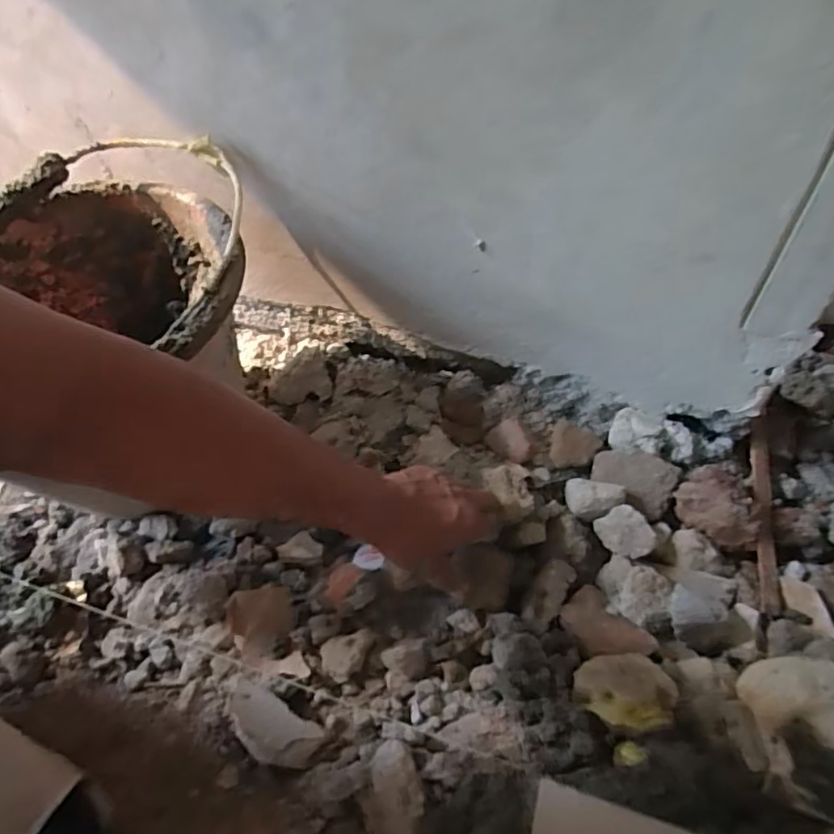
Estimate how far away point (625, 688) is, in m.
0.438
